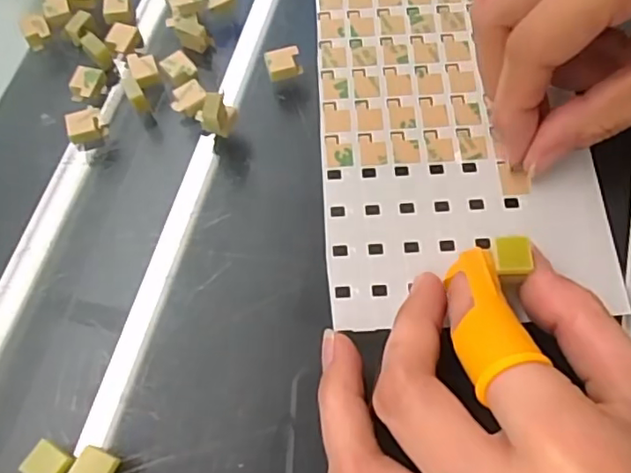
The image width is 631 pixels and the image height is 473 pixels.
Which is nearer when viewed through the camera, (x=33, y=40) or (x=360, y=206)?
(x=360, y=206)

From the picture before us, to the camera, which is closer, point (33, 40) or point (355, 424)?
point (355, 424)

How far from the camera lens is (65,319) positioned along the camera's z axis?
0.986m

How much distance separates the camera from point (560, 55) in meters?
0.174

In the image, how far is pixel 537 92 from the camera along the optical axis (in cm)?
18.4

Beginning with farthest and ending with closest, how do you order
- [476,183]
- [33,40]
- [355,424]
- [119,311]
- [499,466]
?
1. [119,311]
2. [33,40]
3. [476,183]
4. [355,424]
5. [499,466]

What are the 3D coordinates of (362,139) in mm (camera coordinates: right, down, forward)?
(17, -35, 216)

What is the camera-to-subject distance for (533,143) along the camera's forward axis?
0.196 m

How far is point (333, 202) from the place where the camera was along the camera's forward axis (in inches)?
8.13

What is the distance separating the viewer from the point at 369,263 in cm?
19.7

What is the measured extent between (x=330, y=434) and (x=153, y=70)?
0.148 meters

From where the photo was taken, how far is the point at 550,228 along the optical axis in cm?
20.1

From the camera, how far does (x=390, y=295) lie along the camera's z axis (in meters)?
0.192

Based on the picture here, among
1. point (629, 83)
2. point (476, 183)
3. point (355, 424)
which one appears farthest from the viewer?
point (476, 183)

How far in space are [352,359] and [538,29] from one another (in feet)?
0.361

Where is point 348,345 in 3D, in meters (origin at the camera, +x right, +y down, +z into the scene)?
(0.010, 0.032, 0.176)

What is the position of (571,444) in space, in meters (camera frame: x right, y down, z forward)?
(0.052, 0.042, 0.121)

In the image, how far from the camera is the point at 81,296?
38.56 inches

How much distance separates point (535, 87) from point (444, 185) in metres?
0.044

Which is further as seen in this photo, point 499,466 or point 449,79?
point 449,79

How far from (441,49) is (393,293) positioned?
102 mm

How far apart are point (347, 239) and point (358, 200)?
15 millimetres

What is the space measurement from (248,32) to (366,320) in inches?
36.74
